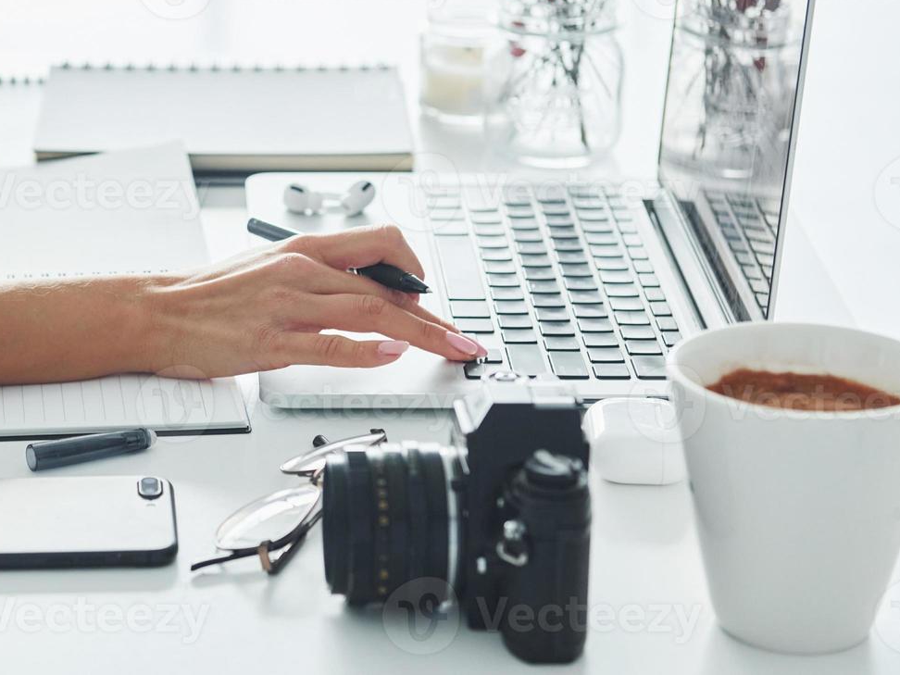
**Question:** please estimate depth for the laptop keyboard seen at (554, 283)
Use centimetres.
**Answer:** The laptop keyboard seen at (554, 283) sits about 101 cm away.

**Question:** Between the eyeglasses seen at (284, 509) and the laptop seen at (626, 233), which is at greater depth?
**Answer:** The laptop is the more distant one.

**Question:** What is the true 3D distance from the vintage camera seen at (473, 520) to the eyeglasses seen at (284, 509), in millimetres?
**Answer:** 92 mm

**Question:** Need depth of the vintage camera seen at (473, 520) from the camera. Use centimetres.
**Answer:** 76 cm, roughly.

